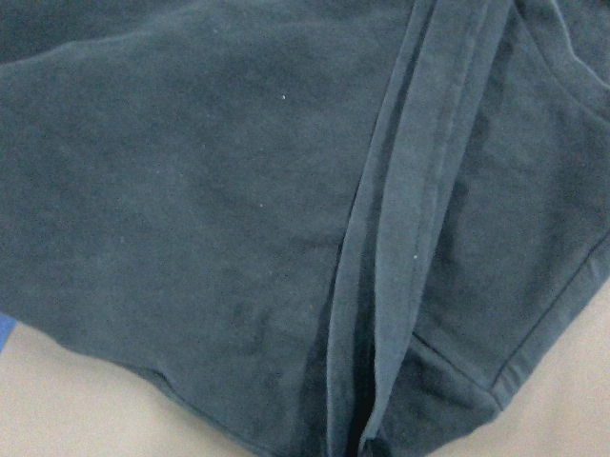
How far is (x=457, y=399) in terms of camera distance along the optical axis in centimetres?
17.4

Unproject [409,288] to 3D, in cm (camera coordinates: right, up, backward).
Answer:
(3.9, -2.3, -16.8)

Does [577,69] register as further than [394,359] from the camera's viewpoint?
Yes

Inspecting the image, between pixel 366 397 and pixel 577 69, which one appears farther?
pixel 577 69

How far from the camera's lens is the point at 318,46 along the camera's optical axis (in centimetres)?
18.9

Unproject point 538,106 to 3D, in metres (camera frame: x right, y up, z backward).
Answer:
(0.101, 0.053, -0.191)

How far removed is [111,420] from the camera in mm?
167

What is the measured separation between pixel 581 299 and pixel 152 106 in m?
0.194

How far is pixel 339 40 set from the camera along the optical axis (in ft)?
0.623

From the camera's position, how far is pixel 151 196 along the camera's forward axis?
0.175 m

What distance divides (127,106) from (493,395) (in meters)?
0.186

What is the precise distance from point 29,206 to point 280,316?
0.105 m

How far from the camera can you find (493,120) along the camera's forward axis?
7.47 inches

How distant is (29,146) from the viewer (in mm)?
170

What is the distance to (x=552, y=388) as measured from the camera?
0.179 metres

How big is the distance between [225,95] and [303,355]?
110mm

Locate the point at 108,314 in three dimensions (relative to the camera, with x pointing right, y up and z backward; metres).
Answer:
(-0.075, -0.033, -0.166)

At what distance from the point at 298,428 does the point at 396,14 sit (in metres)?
0.177

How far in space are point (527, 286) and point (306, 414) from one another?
0.340 feet

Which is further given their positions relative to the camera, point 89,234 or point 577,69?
point 577,69

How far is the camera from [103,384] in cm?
16.9
